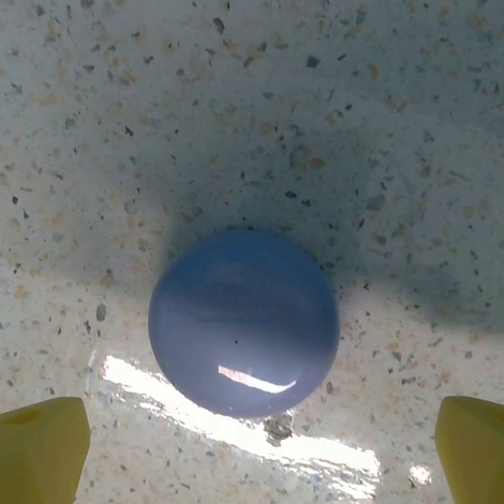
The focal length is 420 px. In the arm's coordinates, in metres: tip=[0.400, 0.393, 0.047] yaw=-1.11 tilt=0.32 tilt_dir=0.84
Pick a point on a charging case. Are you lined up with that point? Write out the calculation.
Charging case: at (242, 322)
Where the gripper would land: (266, 393)
Gap right in the image ≈ -0.005 m
Gap up in the image ≈ 0.019 m
Image right, in the arm's axes = (cos(yaw), sin(yaw)) = (cos(-1.11), sin(-1.11)) = (0.445, -0.896)
Image up, in the arm's axes = (-sin(yaw), cos(yaw)) = (0.896, 0.445)
Move = gap right × image right + gap up × image up = -0.005 × (0.445, -0.896) + 0.019 × (0.896, 0.445) = (0.015, 0.013) m
Target = tip + move = (0.400, 0.393) + (0.015, 0.013) = (0.415, 0.406) m
Length of the move = √(0.015² + 0.013²) = 0.01985 m
Lined up (within 0.02 m)? 0.01985 < 0.02, so yes
